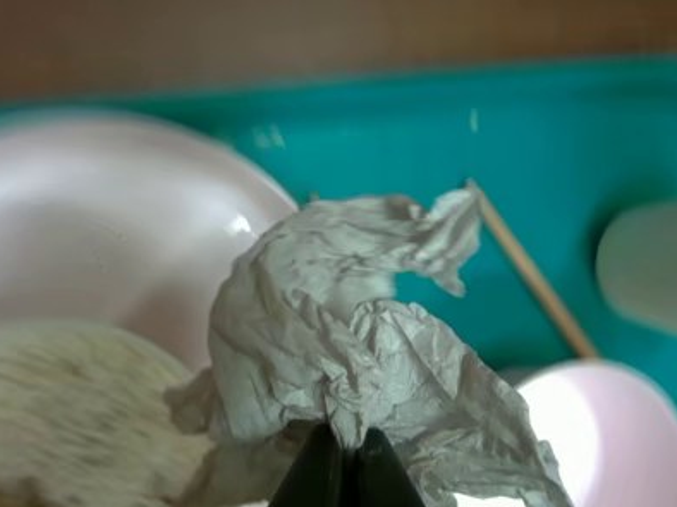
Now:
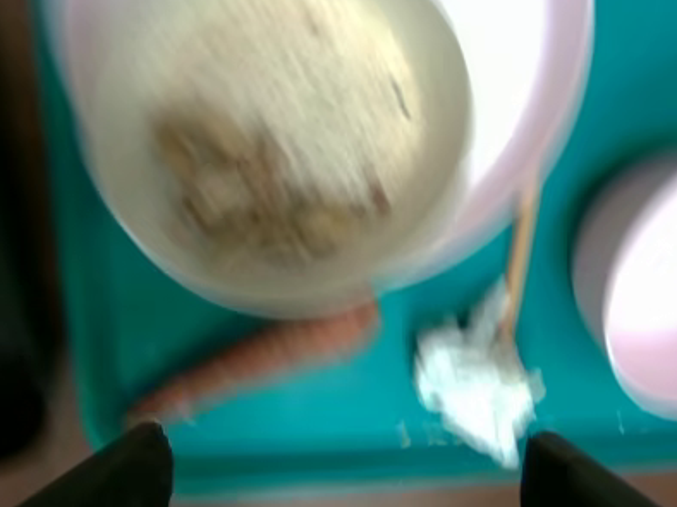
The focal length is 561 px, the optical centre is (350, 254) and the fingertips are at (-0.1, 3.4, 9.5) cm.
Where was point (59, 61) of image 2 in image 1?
out of view
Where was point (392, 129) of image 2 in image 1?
[170, 441]
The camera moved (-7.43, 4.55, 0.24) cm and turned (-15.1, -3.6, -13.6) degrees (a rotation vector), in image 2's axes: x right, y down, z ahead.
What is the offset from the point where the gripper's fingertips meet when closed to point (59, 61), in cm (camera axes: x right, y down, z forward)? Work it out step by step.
Same point in image 1: out of view, so can't triangulate
Depth by eye ≈ 18.8 cm
Right of the camera ≈ -9.9 cm
Down from the camera ≈ -6.5 cm
From the fingertips = (right, down, depth) - fingertips = (-9.9, -6.5, 18.8) - (-0.1, 3.4, 9.5) = (-9.8, -9.9, 9.3) cm
Between the fingers? no
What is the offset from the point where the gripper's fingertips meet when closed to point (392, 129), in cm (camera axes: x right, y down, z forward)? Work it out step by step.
Same point in image 1: (170, 441)
Lens distortion: small
Without the rotation = (170, 441) rotated by (15.1, 3.6, 13.6) degrees = (195, 246)
Disparity in x = 195 - 392 = -197 px
Pixels from centre = 195 - 350 = -155 px
Depth = (focal length · move right - pixels from centre · move ahead) / disparity = (561 · (-7.43) - (-155) · 0.24) / (-197) = (-4168.23 - (-37.2)) / (-197) = -4131.03 / (-197) = 21.0 cm
Right of the camera = (x - centre x) · depth / focal length = (392 - 350) · 21.0 / 561 = 1.6 cm
Down from the camera = (y - centre y) · depth / focal length = (129 - 254) · 21.0 / 561 = -4.7 cm
From the fingertips = (right, down, depth) - fingertips = (1.6, -4.7, 21.0) - (-0.1, 3.4, 9.5) = (1.7, -8.1, 11.5) cm
Between the fingers? no
